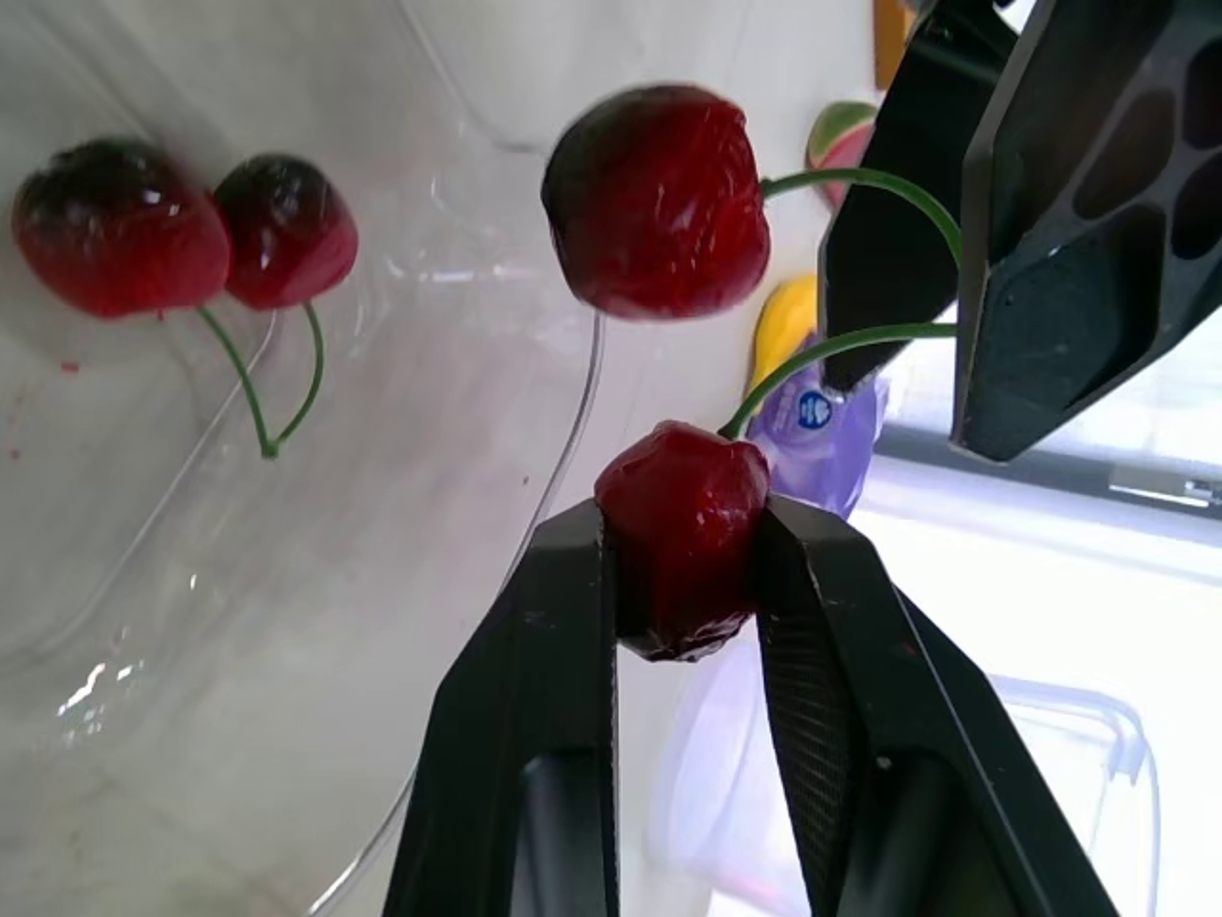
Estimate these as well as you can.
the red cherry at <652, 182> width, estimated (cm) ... 2.7
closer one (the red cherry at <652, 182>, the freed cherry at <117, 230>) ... red cherry
